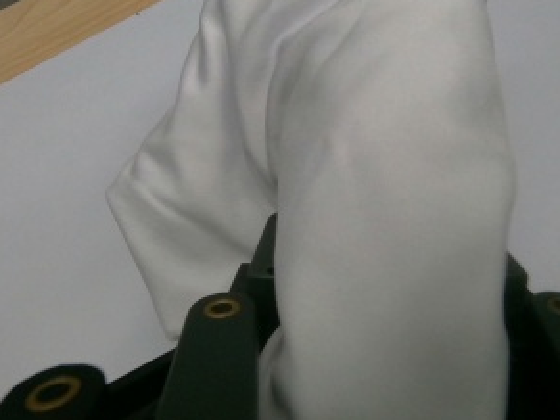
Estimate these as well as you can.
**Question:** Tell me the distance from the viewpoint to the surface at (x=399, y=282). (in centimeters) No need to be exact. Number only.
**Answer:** 7

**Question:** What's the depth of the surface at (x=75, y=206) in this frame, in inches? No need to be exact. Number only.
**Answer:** 9

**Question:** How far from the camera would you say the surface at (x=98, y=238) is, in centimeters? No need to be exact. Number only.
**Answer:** 21

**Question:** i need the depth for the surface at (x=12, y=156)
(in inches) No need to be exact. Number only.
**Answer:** 10

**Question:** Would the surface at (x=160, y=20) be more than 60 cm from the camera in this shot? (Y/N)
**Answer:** N

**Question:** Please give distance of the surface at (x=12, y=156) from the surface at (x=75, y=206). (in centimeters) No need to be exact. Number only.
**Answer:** 5

